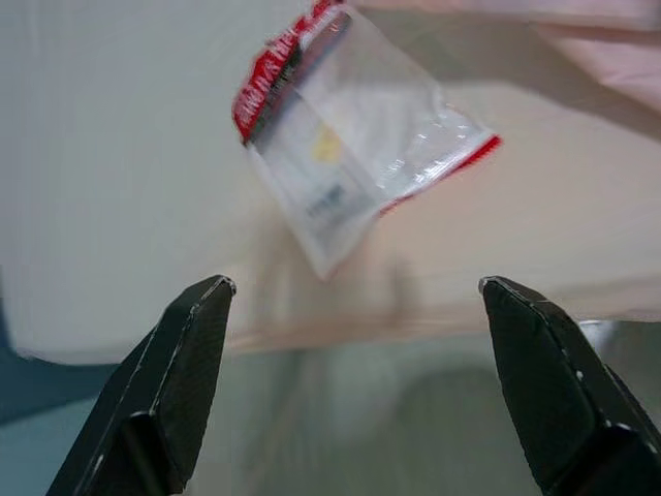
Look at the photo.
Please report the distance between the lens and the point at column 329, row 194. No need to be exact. 28 centimeters.
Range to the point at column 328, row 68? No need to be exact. 29 centimeters.
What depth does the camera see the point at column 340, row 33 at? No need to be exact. 28 centimeters.
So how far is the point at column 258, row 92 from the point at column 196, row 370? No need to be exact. 28 centimeters.
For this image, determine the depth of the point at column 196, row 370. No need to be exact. 8 centimeters.
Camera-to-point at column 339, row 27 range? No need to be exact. 29 centimeters.
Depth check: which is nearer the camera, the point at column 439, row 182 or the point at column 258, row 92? The point at column 439, row 182.
